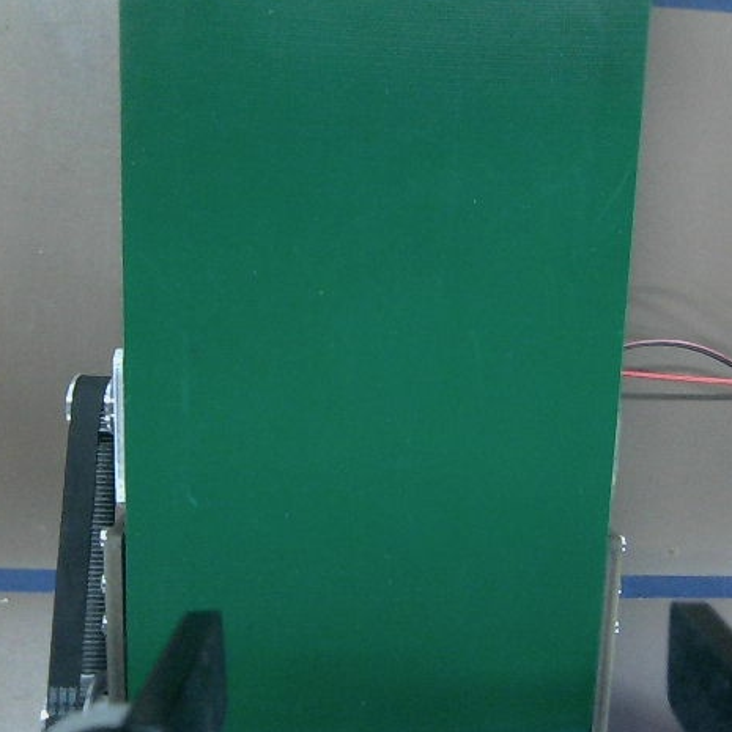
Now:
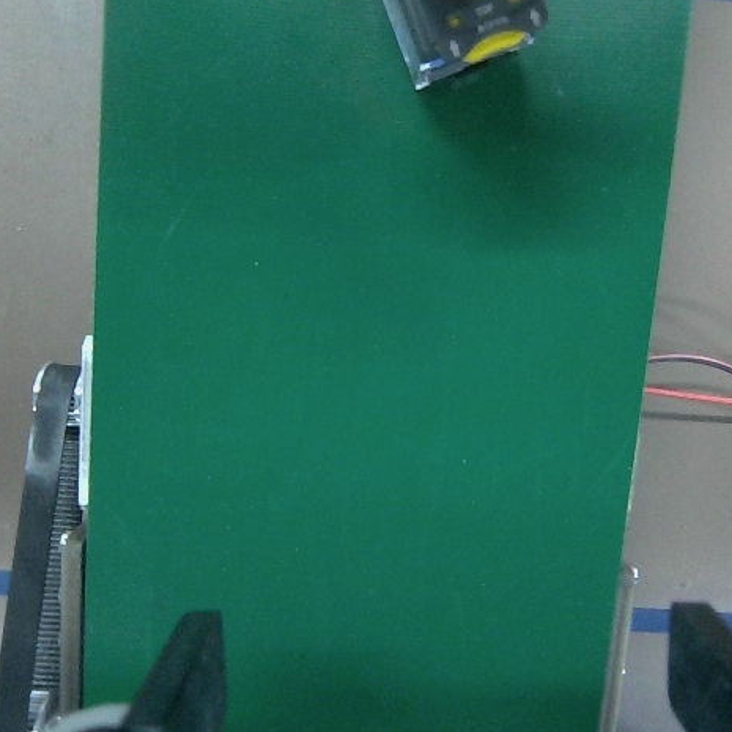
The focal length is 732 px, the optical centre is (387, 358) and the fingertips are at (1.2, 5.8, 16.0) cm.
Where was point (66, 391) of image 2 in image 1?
[96, 400]
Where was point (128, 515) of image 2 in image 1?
[162, 511]
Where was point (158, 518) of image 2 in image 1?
[189, 514]
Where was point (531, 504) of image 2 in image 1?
[523, 488]
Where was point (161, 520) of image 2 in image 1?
[192, 515]
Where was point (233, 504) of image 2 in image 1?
[257, 499]
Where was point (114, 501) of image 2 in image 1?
[149, 498]
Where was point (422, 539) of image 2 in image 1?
[427, 531]
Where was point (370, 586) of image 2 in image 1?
[382, 576]
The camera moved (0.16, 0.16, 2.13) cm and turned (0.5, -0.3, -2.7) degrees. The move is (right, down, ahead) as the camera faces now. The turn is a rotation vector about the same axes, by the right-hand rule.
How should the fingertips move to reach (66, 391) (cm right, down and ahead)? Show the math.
Same point in image 1: (96, 400)
Lens distortion: small
Without the rotation = (96, 400) rotated by (-0.5, 0.3, 2.7) degrees = (98, 393)
Shift in x = 98 − 66 = 32 px
Pixels from centre = 98 − 387 = -289 px
Depth = (focal length × move right − pixels from centre × move ahead) ÷ shift = (732 × 0.16 − (-289) × 2.13) ÷ 32 = (117.12 − (-615.57)) ÷ 32 = 732.69 ÷ 32 = 22.9 cm
Right of the camera = (x − centre x) × depth ÷ focal length = (66 − 387) × 22.9 ÷ 732 = -10.0 cm
Down from the camera = (y − centre y) × depth ÷ focal length = (391 − 358) × 22.9 ÷ 732 = 1.0 cm
Offset = (right, down, depth) − fingertips = (-10.0, 1.0, 22.9) − (1.2, 5.8, 16.0) = (-11.2, -4.8, 6.9) cm
Would the fingertips close on that exact spot? no
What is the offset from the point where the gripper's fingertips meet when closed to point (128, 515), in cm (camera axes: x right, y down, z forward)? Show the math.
Same point in image 1: (162, 511)
Lens distortion: small
Without the rotation = (162, 511) rotated by (-0.5, 0.3, 2.7) degrees = (159, 507)
Shift in x = 159 − 128 = 31 px
Pixels from centre = 159 − 387 = -228 px
Depth = (focal length × move right − pixels from centre × move ahead) ÷ shift = (732 × 0.16 − (-228) × 2.13) ÷ 31 = (117.12 − (-485.64)) ÷ 31 = 602.76 ÷ 31 = 19.4 cm
Right of the camera = (x − centre x) × depth ÷ focal length = (128 − 387) × 19.4 ÷ 732 = -6.9 cm
Down from the camera = (y − centre y) × depth ÷ focal length = (515 − 358) × 19.4 ÷ 732 = 4.2 cm
Offset = (right, down, depth) − fingertips = (-6.9, 4.2, 19.4) − (1.2, 5.8, 16.0) = (-8.1, -1.6, 3.4) cm
Would the fingertips close on that exact spot? no
